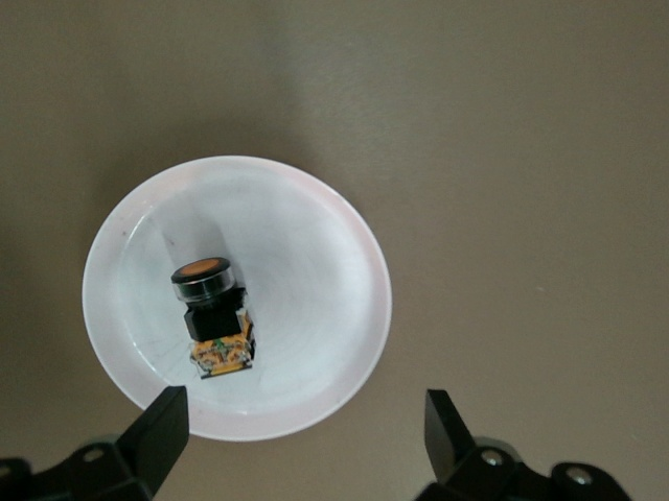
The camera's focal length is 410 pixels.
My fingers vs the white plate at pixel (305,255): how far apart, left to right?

8 mm left.

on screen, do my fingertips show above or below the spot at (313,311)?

Below.

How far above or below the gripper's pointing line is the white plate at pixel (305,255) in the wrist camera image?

47 mm up.

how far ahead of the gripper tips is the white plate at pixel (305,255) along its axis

Approximately 98 mm.

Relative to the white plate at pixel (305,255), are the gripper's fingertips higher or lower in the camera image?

Lower.

